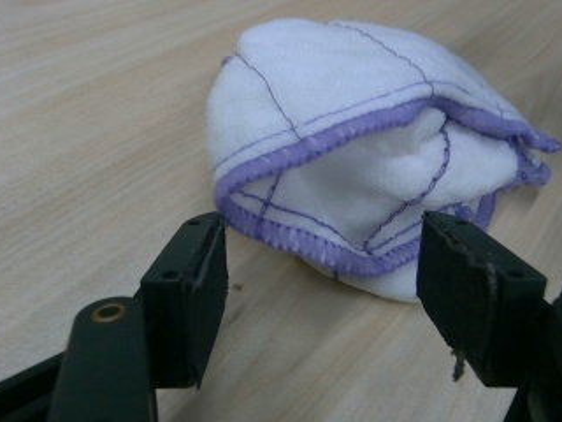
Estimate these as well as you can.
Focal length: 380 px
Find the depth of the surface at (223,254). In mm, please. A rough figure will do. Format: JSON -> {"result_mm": 95}
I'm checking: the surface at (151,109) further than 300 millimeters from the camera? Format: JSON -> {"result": false}
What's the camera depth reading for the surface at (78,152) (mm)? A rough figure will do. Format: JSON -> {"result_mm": 134}
